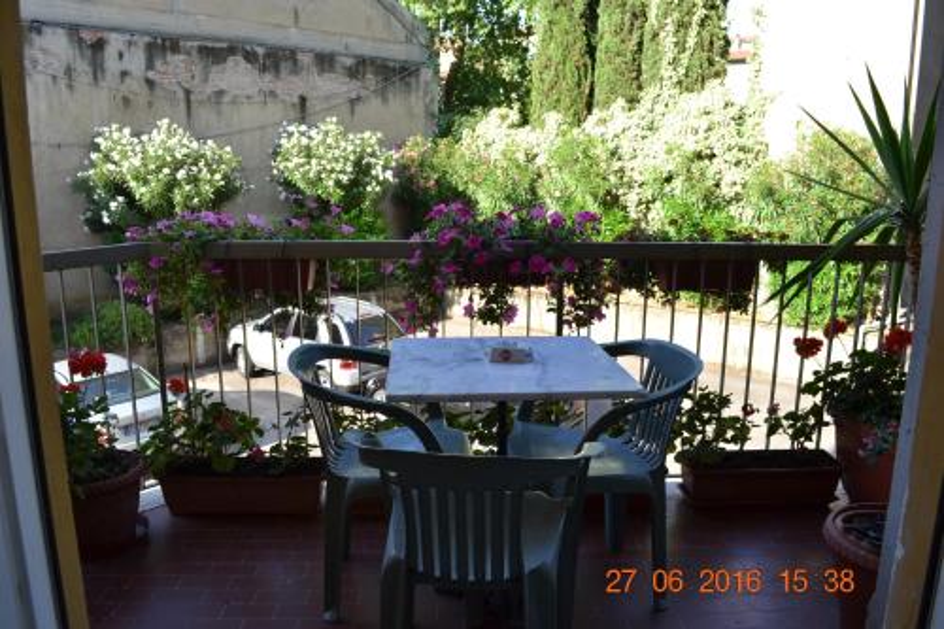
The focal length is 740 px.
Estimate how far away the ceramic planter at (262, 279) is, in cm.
295.7
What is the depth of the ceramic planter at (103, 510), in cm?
256.6
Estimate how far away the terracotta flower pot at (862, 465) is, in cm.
280.5
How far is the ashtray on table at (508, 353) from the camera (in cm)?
234.4
